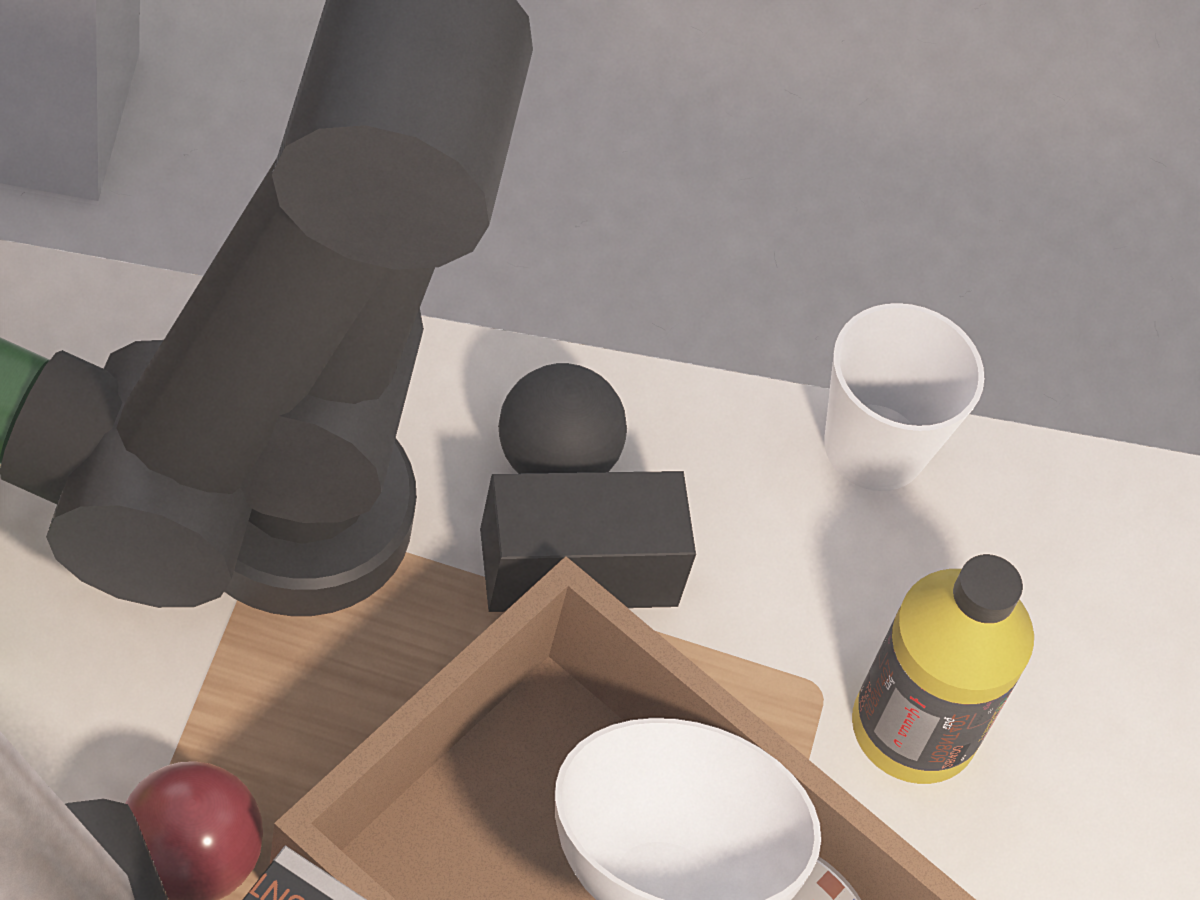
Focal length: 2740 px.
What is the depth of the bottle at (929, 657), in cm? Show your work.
Real size ≈ 6.4 cm
Edges: (886, 636), (1007, 697)
Apparent size = √((1007 − 886)² + (697 − 636)²) = 136 px
Depth = focal length × real size ÷ apparent size = 2740 × 6.4 ÷ 136 = 128.9 cm
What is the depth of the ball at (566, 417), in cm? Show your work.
Real size ≈ 6.5 cm
Edges: (499, 419), (625, 417)
Apparent size = √((625 − 499)² + (419 − 417)²) = 126 px
Depth = focal length × real size ÷ apparent size = 2740 × 6.5 ÷ 126 = 141.3 cm
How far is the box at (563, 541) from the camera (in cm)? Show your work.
Real size ≈ 10.7 cm
Edges: (482, 543), (693, 538)
Apparent size = √((693 − 482)² + (543 − 538)²) = 211 px
Depth = focal length × real size ÷ apparent size = 2740 × 10.7 ÷ 211 = 138.9 cm
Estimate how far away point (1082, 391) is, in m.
2.72
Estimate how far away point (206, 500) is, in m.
1.27
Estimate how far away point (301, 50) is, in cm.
281.1
